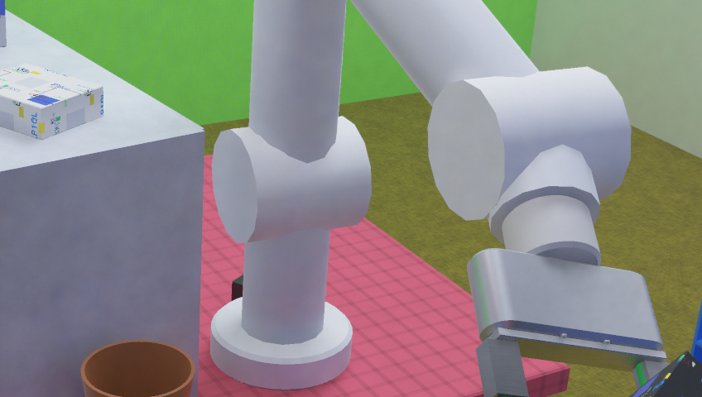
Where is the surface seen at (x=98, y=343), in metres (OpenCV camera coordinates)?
(-0.212, 0.122, 1.070)

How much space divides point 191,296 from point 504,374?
1.276 feet

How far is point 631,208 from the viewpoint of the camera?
370.3 centimetres

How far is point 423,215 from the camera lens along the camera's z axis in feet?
11.648

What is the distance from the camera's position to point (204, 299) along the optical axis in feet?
4.377

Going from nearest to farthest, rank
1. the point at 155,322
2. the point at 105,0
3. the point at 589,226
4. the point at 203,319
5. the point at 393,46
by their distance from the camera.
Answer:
1. the point at 589,226
2. the point at 393,46
3. the point at 155,322
4. the point at 203,319
5. the point at 105,0

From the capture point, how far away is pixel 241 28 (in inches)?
157.73

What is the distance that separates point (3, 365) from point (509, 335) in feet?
1.407

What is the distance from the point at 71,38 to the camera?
3705 mm

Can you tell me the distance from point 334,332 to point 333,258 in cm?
22.9

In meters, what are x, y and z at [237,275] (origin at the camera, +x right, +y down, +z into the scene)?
(-0.124, 0.084, 1.388)

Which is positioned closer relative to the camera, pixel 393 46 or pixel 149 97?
pixel 393 46

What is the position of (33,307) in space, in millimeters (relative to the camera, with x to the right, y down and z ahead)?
(-253, 87, 1016)

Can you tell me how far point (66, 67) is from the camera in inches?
46.57

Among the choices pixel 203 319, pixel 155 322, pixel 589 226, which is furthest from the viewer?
pixel 203 319

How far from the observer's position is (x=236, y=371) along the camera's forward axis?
1.187 metres

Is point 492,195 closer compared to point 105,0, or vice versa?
point 492,195

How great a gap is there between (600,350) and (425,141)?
3.239 m

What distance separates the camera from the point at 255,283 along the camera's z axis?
46.43 inches

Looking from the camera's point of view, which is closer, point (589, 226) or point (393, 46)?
point (589, 226)

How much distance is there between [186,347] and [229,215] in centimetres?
12.6

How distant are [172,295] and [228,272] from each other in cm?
29.2

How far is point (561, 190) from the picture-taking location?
2.926 feet
